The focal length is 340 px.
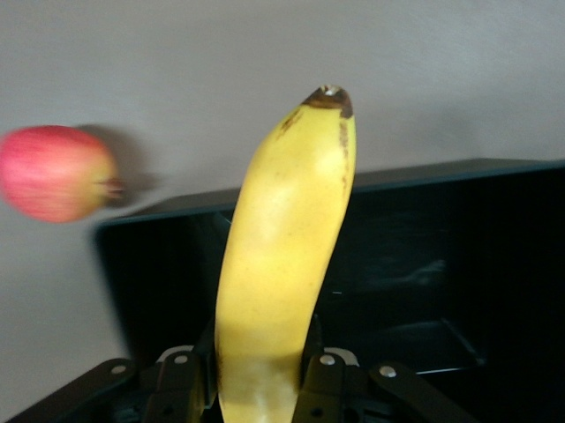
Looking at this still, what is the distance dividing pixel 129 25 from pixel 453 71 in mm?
269

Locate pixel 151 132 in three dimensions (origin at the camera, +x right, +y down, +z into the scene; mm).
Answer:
(-116, -72, 296)

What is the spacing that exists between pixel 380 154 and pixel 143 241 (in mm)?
213

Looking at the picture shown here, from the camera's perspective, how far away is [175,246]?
322mm

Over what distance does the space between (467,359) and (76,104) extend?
0.447 metres

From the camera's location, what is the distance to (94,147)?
10.21 inches

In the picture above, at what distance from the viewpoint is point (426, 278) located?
0.332 m

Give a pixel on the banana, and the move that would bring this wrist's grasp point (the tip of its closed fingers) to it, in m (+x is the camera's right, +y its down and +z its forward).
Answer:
[282,264], offset (0.010, -0.046, -0.052)

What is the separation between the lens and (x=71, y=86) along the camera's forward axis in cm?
28.6

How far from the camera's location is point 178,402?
8.8 cm

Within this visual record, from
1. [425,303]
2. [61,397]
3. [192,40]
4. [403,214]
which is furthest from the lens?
[425,303]

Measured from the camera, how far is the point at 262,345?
0.400 ft

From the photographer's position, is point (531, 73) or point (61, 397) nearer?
point (61, 397)

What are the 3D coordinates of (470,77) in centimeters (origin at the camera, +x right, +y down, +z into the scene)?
(15.5, -11.6, 28.5)

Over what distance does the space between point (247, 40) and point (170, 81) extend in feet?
0.238

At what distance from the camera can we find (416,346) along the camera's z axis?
1.151 ft

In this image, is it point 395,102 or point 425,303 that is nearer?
point 395,102

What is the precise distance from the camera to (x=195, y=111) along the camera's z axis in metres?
0.291
